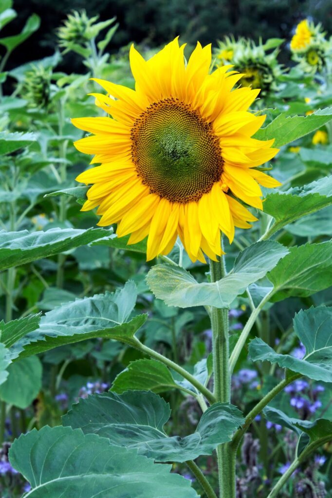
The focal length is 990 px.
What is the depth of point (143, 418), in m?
0.878
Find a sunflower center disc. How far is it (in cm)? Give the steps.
Location: (175, 151)
Edge pixels: (152, 104), (199, 198)
Apparent size = sqrt((199 - 152)^2 + (198 - 104)^2) = 105 px
Real size: about 9.2 cm
Depth = focal length * real size / apparent size = 990 * 9.2 / 105 = 86.7 cm
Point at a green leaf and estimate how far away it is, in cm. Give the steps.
Location: (149, 425)
Edge pixels: (66, 413), (231, 435)
Apparent size = sqrt((231 - 66)^2 + (435 - 413)^2) = 166 px
Real size: about 14.2 cm
Depth = focal length * real size / apparent size = 990 * 14.2 / 166 = 84.7 cm
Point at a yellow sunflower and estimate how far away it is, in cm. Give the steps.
Location: (175, 153)
Edge pixels: (172, 41), (192, 259)
Apparent size = sqrt((192 - 172)^2 + (259 - 41)^2) = 219 px
Real size: about 19.1 cm
Depth = focal length * real size / apparent size = 990 * 19.1 / 219 = 86.3 cm
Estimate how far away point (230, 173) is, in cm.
82.9
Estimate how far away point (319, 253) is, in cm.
86.1
